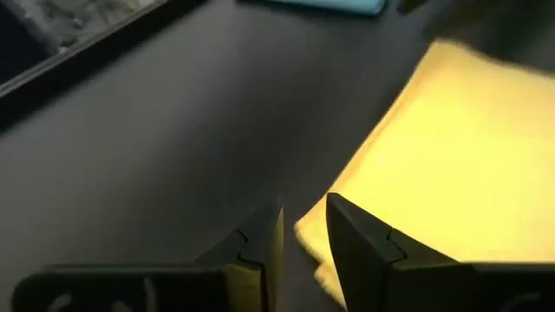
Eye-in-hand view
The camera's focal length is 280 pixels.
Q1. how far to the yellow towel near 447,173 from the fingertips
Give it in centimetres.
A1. 12.2 cm

